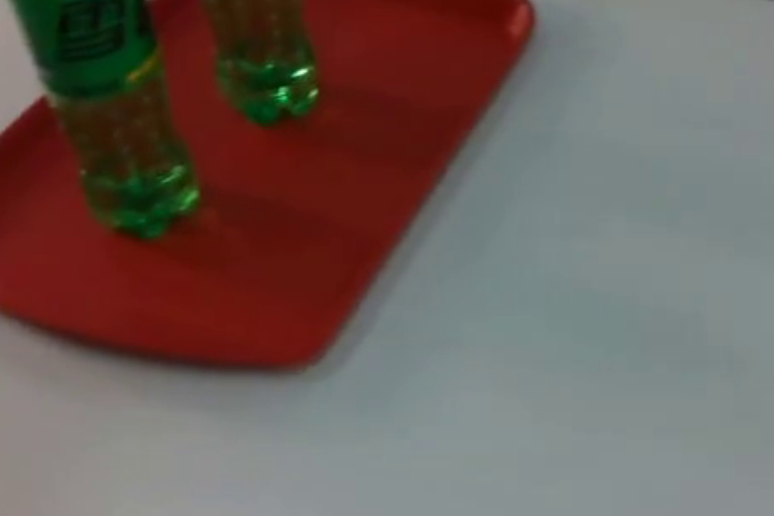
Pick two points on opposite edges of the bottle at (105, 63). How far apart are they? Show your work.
Real size ≈ 5.6 cm
Edges: (44, 86), (155, 45)
Size in pixels = √((155 − 44)² + (86 − 45)²) = 118 px
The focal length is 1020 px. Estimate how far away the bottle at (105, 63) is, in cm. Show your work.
Depth = focal length × real size ÷ size in pixels = 1020 × 5.6 ÷ 118 = 48.4 cm
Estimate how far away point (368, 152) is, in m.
0.61
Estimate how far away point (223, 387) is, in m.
0.50
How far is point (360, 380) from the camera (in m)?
0.50
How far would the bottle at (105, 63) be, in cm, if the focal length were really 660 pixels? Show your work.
Depth = focal length × real size ÷ size in pixels = 660 × 5.6 ÷ 118 = 31.3 cm
